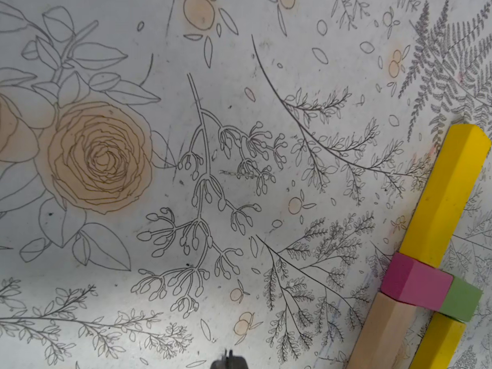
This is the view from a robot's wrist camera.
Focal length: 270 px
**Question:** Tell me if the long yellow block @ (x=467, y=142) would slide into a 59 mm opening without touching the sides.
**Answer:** yes

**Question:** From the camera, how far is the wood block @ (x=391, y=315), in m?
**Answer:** 0.195 m

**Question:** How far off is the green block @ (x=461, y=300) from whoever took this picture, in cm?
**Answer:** 23.4 cm

